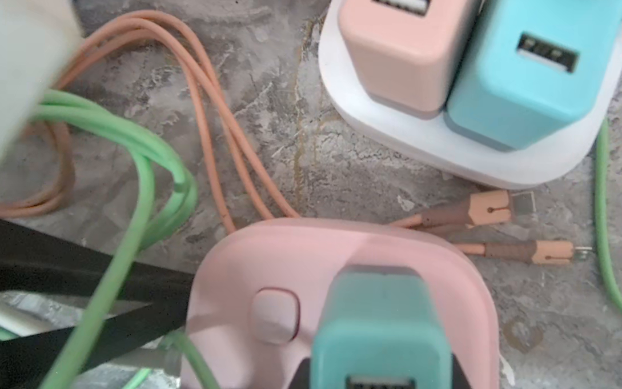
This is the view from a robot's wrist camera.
Measured point to point, the teal plug @ (x=380, y=345) and the pink socket @ (x=235, y=276) are 6.7 cm apart.
Of the two, the pink charger @ (x=413, y=20) and the white power strip @ (x=507, y=163), the one nearest the camera is the pink charger.
The camera sees the light-blue charger @ (x=537, y=61) at a depth of 7.1 cm.
